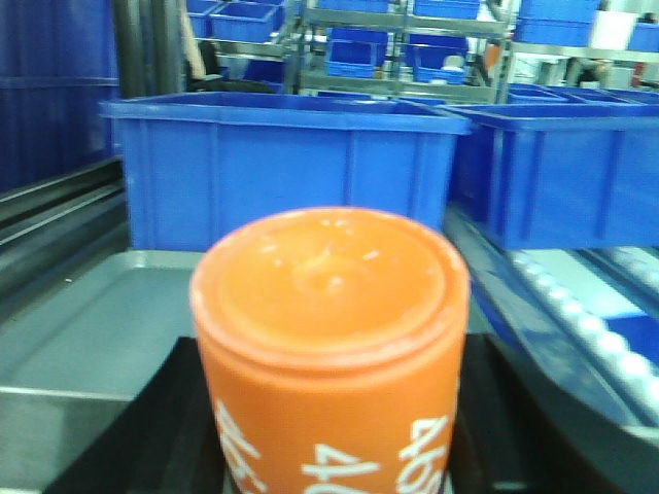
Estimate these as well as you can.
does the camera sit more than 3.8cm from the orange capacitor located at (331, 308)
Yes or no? yes
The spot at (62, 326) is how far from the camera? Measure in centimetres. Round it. about 41cm
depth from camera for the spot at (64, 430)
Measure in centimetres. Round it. about 28cm
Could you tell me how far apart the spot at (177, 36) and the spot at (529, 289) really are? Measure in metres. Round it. about 0.77m
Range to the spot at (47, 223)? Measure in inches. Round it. about 24in
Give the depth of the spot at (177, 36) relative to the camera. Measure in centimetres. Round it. about 94cm
